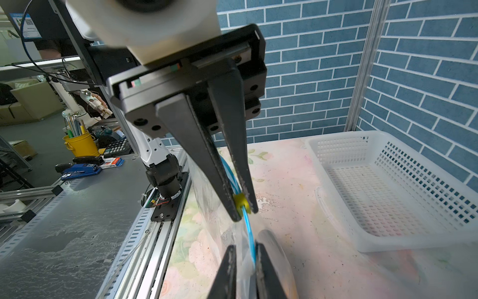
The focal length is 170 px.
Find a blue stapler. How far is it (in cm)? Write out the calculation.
Location: (80, 170)
Endpoints: (62, 173), (98, 166)
Apparent size = √((98 − 62)² + (173 − 166)²) = 37 px
Physical size ≈ 14.7 cm
Depth = focal length × physical size ÷ apparent size = 170 × 14.7 ÷ 37 = 67.5 cm
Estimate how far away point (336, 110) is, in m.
0.77
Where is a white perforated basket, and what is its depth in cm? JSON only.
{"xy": [402, 204], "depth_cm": 43.4}
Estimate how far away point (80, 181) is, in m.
0.69
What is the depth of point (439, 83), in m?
0.44
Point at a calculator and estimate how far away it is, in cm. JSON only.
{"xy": [118, 147], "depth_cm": 82.9}
